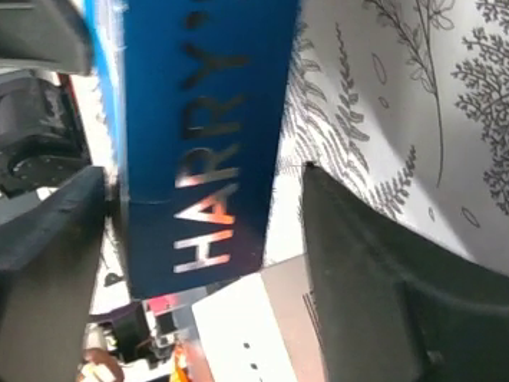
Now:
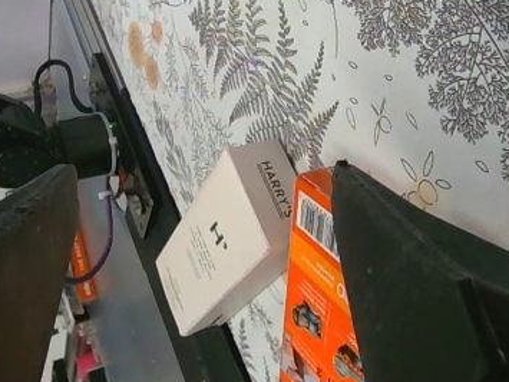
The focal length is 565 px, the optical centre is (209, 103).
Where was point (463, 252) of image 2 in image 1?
on the gripper
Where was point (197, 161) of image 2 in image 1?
hidden
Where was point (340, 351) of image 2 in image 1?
out of view
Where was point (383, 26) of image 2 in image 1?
out of view
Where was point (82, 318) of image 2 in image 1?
hidden
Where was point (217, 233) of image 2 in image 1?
[251, 355]
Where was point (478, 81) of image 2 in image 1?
out of view
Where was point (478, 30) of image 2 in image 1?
out of view
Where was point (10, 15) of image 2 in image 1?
out of view
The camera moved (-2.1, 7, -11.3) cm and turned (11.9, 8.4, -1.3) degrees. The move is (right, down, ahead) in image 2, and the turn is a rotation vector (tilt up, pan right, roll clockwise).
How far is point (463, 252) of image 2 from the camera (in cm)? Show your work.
Same point in image 1: it moves with the camera, so can't triangulate
Estimated depth ~ 8.7 cm
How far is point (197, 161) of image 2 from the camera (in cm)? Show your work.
Same point in image 1: hidden, so can't triangulate
Estimated depth ~ 40.7 cm
